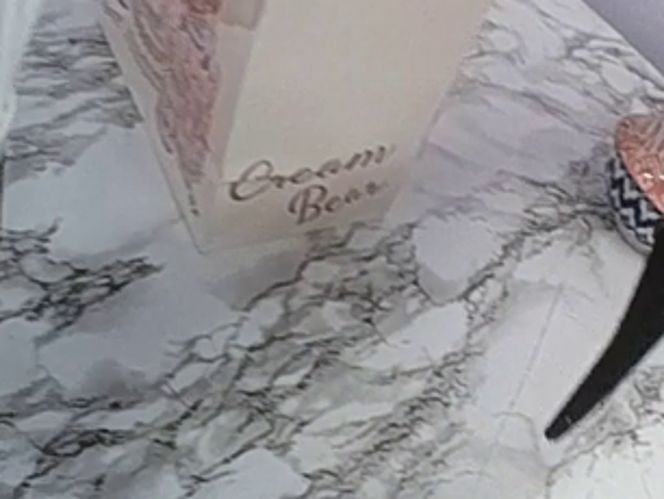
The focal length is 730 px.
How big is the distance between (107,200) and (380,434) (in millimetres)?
181

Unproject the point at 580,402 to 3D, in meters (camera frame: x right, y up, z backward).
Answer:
(0.063, -0.037, -0.174)

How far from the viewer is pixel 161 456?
0.947 feet

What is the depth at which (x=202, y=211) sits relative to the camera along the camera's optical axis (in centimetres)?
34.4

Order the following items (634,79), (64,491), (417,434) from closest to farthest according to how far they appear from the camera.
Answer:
(64,491) < (417,434) < (634,79)

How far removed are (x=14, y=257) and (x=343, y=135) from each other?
166 mm

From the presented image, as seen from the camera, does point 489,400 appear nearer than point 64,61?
Yes

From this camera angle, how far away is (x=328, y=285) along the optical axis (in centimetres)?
37.3

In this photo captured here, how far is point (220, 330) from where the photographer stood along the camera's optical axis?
1.102 feet

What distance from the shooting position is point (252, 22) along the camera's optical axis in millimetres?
263

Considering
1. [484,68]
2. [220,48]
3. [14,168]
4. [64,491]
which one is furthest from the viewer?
[484,68]

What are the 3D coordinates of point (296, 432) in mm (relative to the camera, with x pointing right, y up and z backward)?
(-15, -80, -315)

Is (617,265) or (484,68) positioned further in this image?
(484,68)

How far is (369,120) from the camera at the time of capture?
1.092 ft

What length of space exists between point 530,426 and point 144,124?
26.8 cm

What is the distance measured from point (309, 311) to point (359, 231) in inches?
2.60

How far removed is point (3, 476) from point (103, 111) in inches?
8.81

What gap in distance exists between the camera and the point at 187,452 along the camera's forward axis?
0.965 ft

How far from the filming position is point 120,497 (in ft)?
0.893

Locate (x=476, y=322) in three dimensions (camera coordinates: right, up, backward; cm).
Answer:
(7.8, -3.8, -38.9)

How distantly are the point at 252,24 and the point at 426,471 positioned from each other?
0.678 ft

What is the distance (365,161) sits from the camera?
35.7 cm

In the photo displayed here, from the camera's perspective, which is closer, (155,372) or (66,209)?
(155,372)
